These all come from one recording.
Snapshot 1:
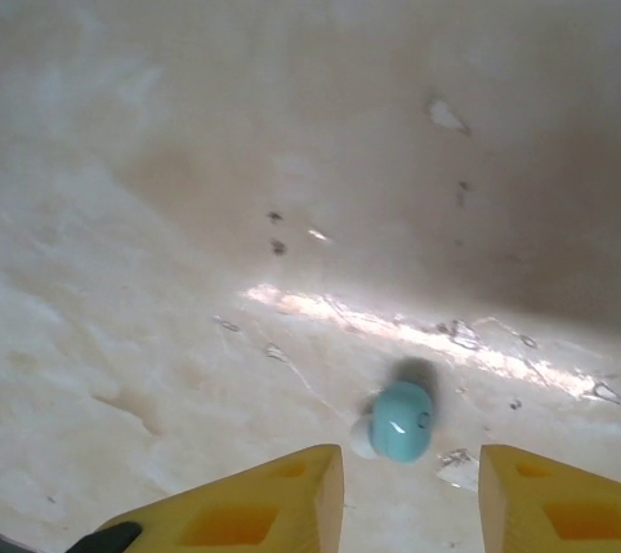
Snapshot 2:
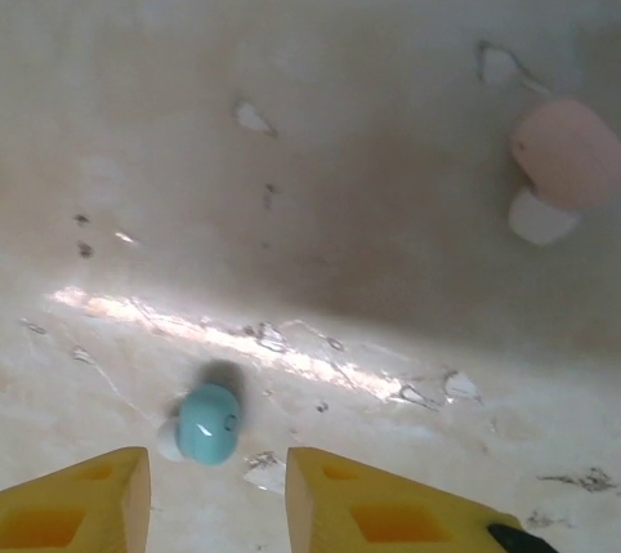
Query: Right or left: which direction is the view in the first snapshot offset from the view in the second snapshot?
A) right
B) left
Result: B
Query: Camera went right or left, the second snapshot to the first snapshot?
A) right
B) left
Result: B
